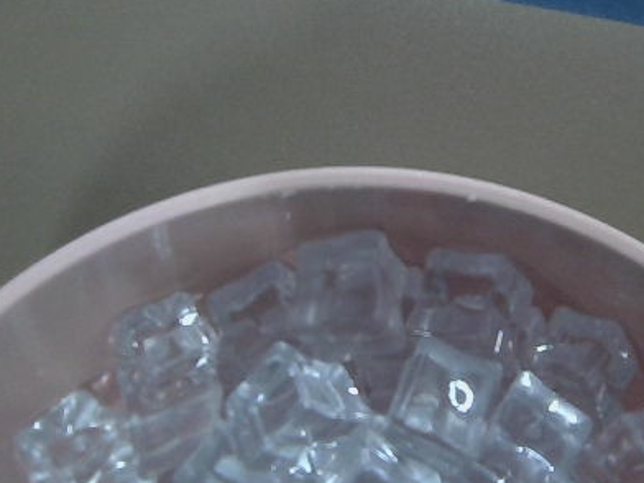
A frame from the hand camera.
To push the ice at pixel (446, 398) off the nearer of the photo's left and right edges, which side of it do I poke, right or left?
Answer: Left.
Would you be wrong to say the ice is in neither the centre nor the right of the picture?
Answer: Yes.
